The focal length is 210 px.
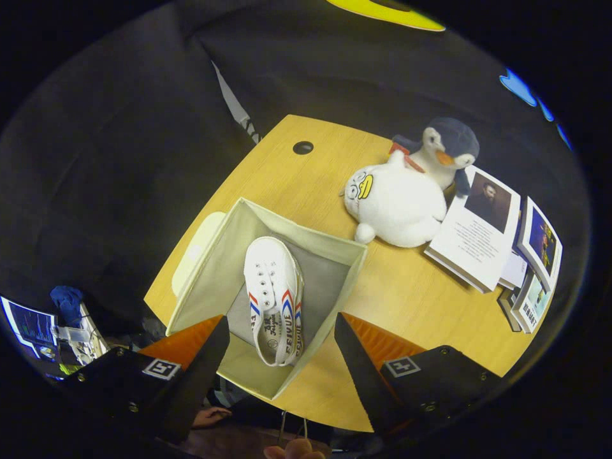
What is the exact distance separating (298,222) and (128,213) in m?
0.696

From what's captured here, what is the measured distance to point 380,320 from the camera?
0.353m

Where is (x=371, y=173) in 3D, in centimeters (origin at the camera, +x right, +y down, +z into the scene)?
(12.4, -12.0, 36.8)

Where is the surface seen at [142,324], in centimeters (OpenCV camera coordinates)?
(-82.0, 55.4, 71.5)

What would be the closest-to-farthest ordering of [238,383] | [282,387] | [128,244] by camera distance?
[282,387], [238,383], [128,244]

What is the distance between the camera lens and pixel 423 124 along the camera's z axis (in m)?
0.431

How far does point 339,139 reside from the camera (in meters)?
0.555

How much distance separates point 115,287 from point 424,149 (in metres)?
1.275

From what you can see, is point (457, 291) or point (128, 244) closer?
point (457, 291)

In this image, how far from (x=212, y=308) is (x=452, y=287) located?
0.486m

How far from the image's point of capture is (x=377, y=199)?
1.123ft

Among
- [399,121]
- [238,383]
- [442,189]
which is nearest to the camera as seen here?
[238,383]

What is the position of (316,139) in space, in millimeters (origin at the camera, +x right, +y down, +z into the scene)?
(37, -303, 567)

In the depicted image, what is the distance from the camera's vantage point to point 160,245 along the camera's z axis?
2.691ft

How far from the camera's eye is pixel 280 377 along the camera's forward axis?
0.808 feet

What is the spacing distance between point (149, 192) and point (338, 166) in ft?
2.356

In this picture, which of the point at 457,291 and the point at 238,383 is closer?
the point at 238,383

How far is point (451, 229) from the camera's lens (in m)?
0.325

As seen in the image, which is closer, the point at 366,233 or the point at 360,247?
the point at 360,247

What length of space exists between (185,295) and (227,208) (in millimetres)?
317

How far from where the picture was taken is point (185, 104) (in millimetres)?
564

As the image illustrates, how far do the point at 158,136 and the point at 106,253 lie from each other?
59.4 centimetres

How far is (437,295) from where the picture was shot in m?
0.349
